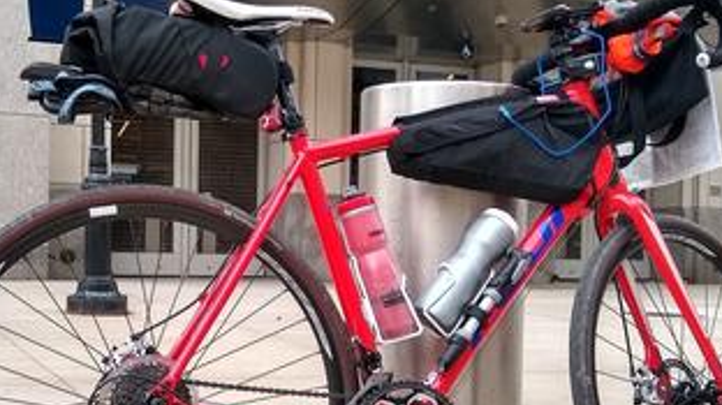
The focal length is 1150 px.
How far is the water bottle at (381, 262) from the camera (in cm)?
280.3
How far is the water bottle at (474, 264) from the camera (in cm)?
285.9
